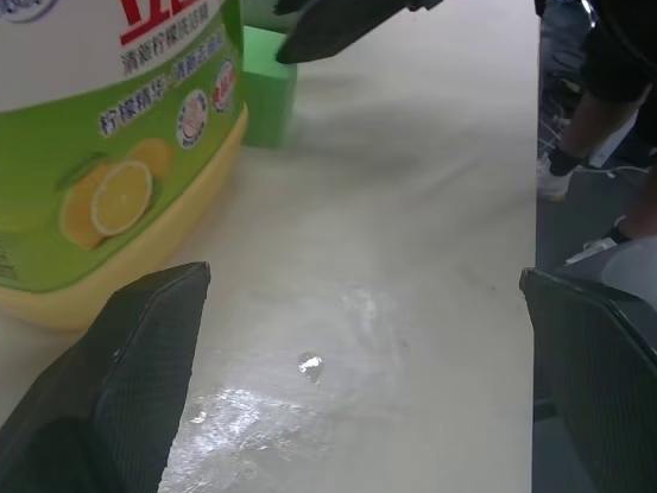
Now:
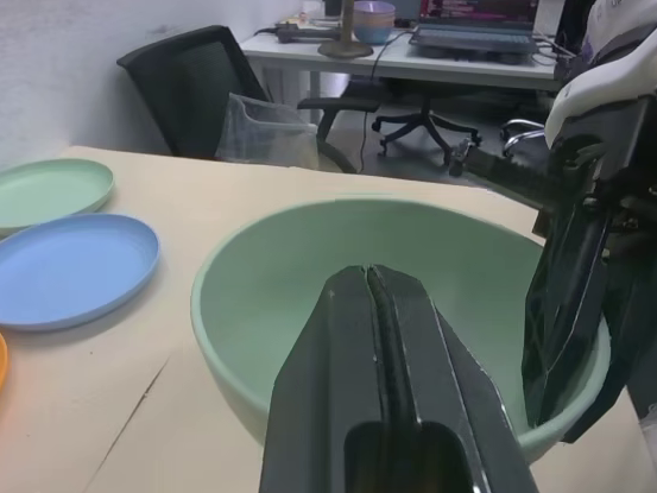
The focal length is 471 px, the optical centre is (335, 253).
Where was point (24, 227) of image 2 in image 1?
out of view
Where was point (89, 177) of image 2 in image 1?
out of view
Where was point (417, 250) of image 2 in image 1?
out of view
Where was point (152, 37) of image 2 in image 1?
out of view
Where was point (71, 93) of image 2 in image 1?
out of view
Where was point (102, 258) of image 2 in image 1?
out of view
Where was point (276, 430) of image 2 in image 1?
on the gripper
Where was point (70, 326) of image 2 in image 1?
out of view
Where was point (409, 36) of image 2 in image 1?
out of view
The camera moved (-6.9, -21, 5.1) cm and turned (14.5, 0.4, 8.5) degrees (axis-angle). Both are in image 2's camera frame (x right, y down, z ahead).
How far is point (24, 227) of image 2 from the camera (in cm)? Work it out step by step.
Same point in image 1: out of view, so can't triangulate
Depth by eye ≈ 58.0 cm
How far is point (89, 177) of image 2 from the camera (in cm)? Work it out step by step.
Same point in image 1: out of view, so can't triangulate
Depth by eye ≈ 70.3 cm
